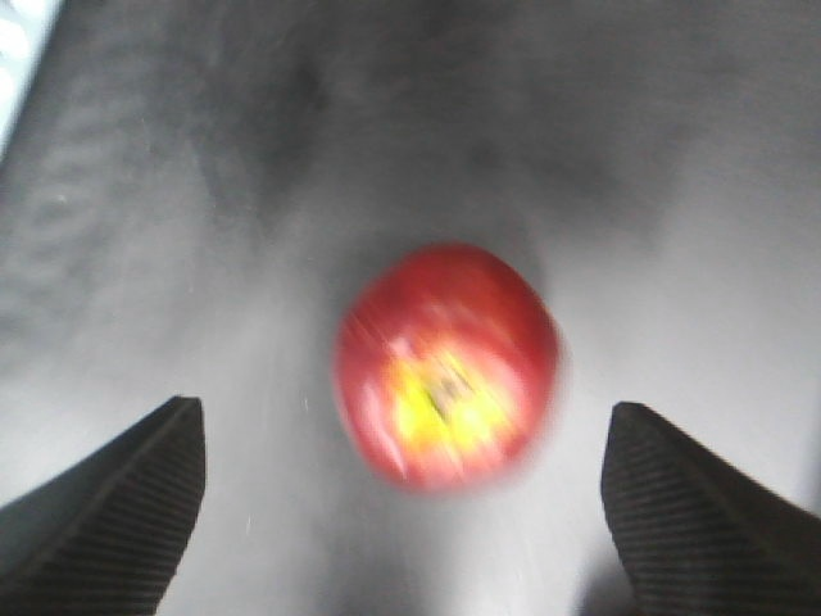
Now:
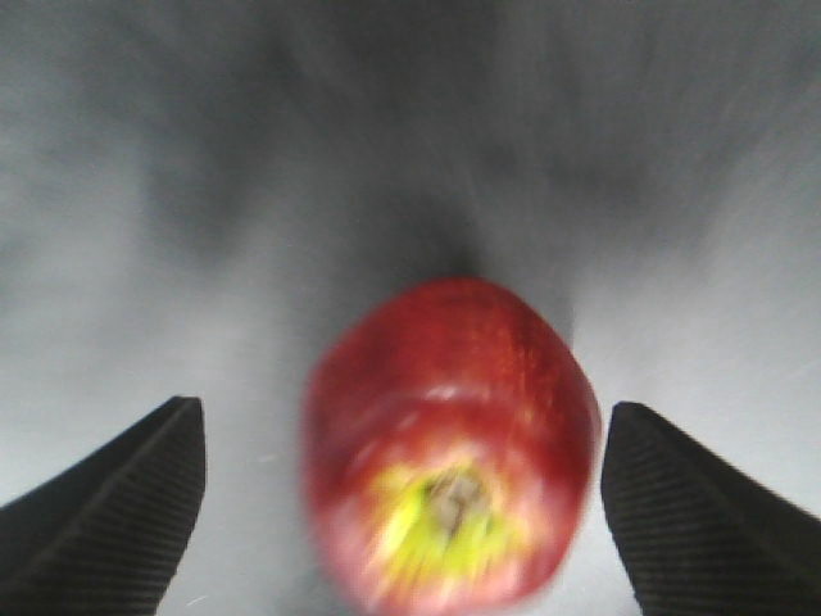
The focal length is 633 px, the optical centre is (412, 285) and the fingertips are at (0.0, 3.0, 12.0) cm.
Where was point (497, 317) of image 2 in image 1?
[473, 262]
